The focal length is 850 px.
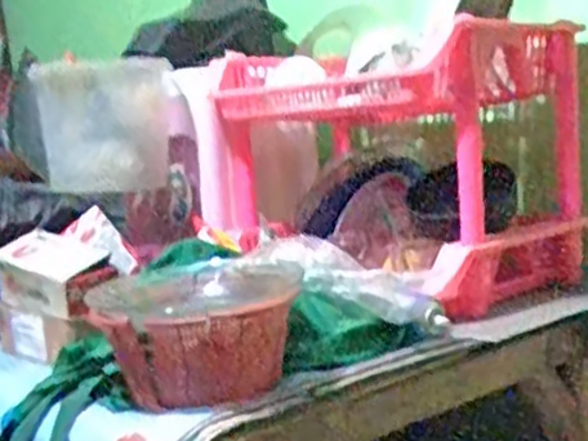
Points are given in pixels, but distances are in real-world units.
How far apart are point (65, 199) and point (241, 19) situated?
0.404 m

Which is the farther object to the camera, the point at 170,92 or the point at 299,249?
the point at 170,92

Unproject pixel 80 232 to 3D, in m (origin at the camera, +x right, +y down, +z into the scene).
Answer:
(-0.277, 0.016, 1.099)

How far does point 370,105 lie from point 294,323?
300 millimetres

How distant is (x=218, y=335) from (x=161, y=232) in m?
0.618

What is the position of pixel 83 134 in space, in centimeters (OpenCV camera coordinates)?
(-30.7, -12.5, 123.5)

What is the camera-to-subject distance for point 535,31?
1106 mm

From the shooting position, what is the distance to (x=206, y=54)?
1286mm

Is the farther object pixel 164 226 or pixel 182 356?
pixel 164 226

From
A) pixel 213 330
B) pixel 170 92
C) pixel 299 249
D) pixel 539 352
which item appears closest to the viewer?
pixel 213 330

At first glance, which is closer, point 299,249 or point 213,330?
point 213,330

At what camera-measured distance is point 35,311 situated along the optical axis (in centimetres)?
102.2

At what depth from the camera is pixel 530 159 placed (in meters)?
1.243

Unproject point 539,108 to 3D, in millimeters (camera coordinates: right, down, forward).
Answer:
(351, -159, 1213)

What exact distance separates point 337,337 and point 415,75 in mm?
314

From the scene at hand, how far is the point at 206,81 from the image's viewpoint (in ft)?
4.162

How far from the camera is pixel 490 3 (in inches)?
43.06

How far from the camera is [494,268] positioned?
3.612 feet

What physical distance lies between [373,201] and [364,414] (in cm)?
42.8

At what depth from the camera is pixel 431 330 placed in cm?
94.9

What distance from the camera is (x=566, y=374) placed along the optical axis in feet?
3.795

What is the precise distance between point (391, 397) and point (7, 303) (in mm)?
505

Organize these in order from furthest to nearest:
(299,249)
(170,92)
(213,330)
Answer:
(170,92) > (299,249) > (213,330)
